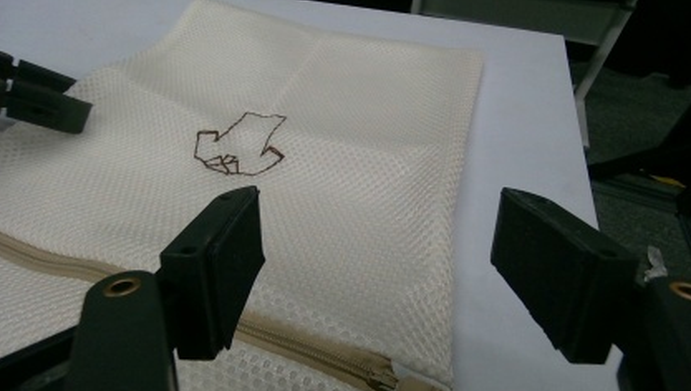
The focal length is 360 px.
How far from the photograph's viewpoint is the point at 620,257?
0.066 m

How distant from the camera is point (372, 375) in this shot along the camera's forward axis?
13.8 centimetres

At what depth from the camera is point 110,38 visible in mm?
351

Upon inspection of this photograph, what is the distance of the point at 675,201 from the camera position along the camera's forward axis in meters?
1.252

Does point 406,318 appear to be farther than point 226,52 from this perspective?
No

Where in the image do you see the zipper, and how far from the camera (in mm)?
[310,342], 146 mm

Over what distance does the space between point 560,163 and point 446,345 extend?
0.158m

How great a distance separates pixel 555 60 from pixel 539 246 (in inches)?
13.12

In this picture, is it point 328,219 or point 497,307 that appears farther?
point 328,219

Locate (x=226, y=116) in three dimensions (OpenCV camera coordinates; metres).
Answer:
(-0.086, -0.057, 0.259)

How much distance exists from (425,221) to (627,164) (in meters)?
1.382

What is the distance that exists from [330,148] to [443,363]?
0.484 feet

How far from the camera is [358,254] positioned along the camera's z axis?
184 mm

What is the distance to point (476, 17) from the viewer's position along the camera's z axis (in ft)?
5.692

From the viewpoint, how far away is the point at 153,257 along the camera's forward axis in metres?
0.172

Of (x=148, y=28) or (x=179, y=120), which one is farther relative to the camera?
(x=148, y=28)

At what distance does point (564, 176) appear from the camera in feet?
0.753

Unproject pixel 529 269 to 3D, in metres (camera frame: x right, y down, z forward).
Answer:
(0.044, 0.018, 0.085)
